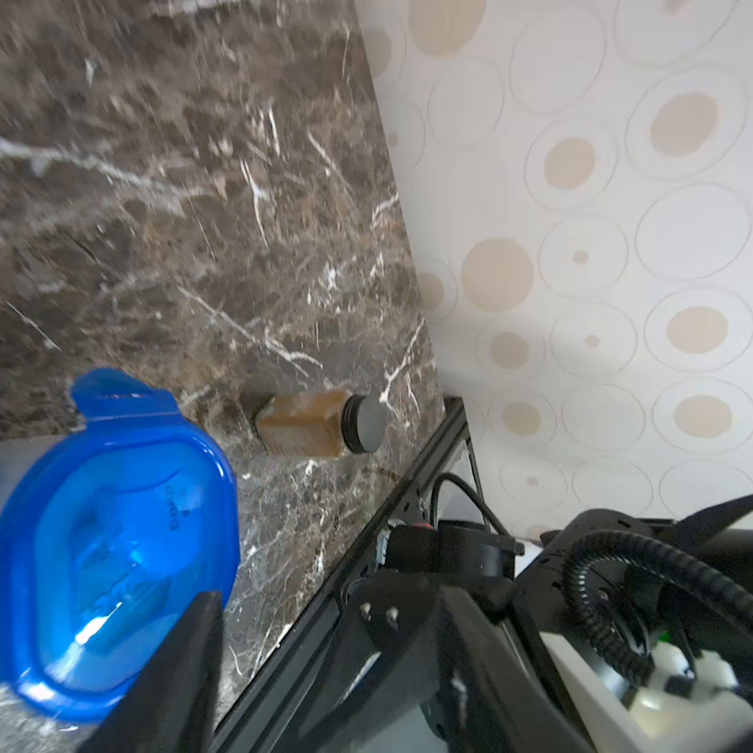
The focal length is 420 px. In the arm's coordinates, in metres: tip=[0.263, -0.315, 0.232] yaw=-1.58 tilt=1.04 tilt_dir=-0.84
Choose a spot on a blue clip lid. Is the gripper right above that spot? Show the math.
Blue clip lid: at (109, 554)
Spot straight below the gripper: (154, 561)
Gap right in the image ~ -0.013 m
Gap up in the image ~ 0.004 m
Image right, in the arm's axes = (cos(yaw), sin(yaw)) = (cos(-1.58), sin(-1.58)) = (-0.009, -1.000)
Image up, in the arm's axes = (-sin(yaw), cos(yaw)) = (1.000, -0.009)
Move = gap right * image right + gap up * image up = -0.013 * (-0.009, -1.000) + 0.004 * (1.000, -0.009) = (0.004, 0.013) m
Target = tip + move = (0.263, -0.315) + (0.004, 0.013) = (0.267, -0.302) m
Distance to move = sqrt(0.004**2 + 0.013**2) = 0.014 m
Lined up (within 0.02 m)? 0.014 < 0.02, so yes
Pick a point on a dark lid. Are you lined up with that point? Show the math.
Dark lid: at (369, 425)
Spot straight below the gripper: (154, 561)
Gap right in the image ~ 0.192 m
Gap up in the image ~ 0.050 m
Image right, in the arm's axes = (cos(yaw), sin(yaw)) = (cos(-1.58), sin(-1.58)) = (-0.009, -1.000)
Image up, in the arm's axes = (-sin(yaw), cos(yaw)) = (1.000, -0.009)
Move = gap right * image right + gap up * image up = 0.192 * (-0.009, -1.000) + 0.050 * (1.000, -0.009) = (0.048, -0.192) m
Target = tip + move = (0.263, -0.315) + (0.048, -0.192) = (0.311, -0.507) m
Distance to move = sqrt(0.048**2 + (-0.192)**2) = 0.198 m
Lined up (within 0.02 m)? 0.198 >= 0.02, so no
